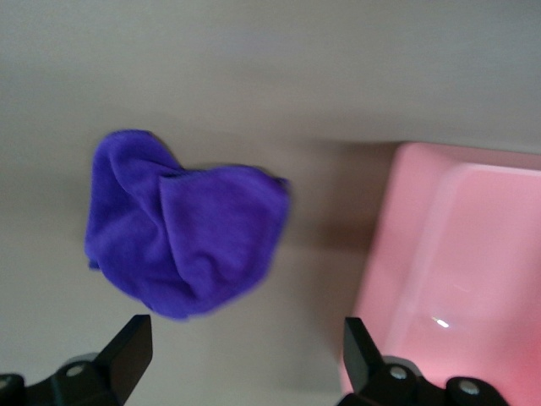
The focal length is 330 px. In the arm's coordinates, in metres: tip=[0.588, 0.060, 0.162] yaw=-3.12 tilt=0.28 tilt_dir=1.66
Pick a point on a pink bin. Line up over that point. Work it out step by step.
Pink bin: pixel (456, 280)
Going straight down, the gripper lands at: (255, 206)
Error right in the image ≈ 0.220 m
Error up in the image ≈ -0.100 m
Image right, in the arm's axes = (cos(yaw), sin(yaw)) = (cos(-3.12), sin(-3.12)) = (-1.000, -0.022)
Image up, in the arm's axes = (-sin(yaw), cos(yaw)) = (0.022, -1.000)
Move = error right × image right + error up × image up = 0.220 × (-1.000, -0.022) + (-0.100) × (0.022, -1.000) = (-0.222, 0.095) m
New position = tip + move = (0.588, 0.060) + (-0.222, 0.095) = (0.366, 0.155) m
Distance to move = √((-0.222)² + 0.095²) = 0.241 m
Lined up before moving (within 0.02 m)? 0.241 ≥ 0.02, so no
